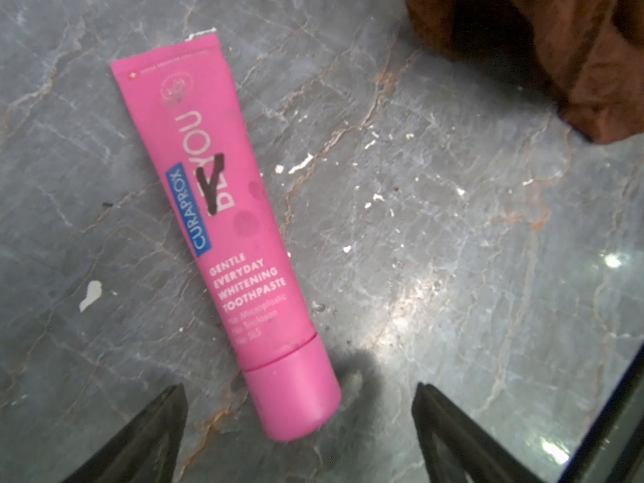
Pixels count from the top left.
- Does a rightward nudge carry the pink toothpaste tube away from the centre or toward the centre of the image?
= toward the centre
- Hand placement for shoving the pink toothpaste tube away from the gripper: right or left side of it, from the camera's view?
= right
